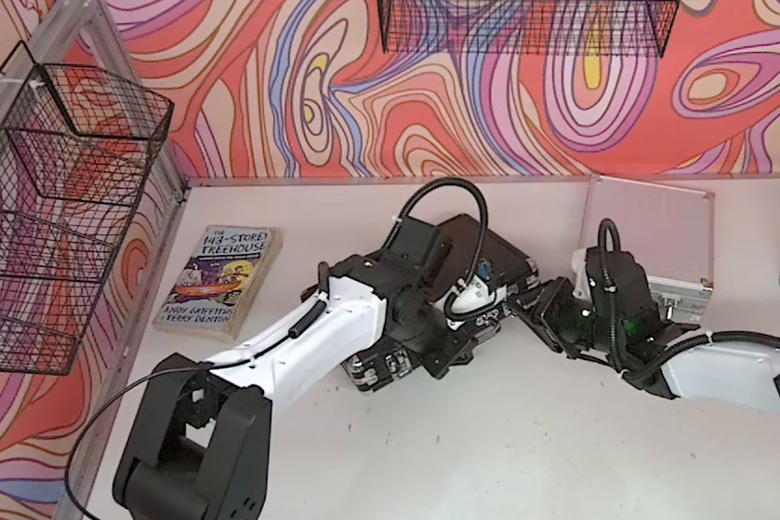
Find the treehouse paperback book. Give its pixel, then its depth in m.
(223, 276), 1.054 m
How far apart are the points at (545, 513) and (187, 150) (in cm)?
85.2
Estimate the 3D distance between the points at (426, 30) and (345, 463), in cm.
64.2
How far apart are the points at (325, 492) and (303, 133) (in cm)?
60.7
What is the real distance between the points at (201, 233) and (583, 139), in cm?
67.1
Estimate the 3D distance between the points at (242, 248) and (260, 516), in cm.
64.6
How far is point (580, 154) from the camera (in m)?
1.23
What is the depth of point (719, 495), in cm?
87.2
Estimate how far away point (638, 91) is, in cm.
113.3
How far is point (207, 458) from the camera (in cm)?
47.0
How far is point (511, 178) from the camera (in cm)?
125.4
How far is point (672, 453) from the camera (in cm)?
90.9
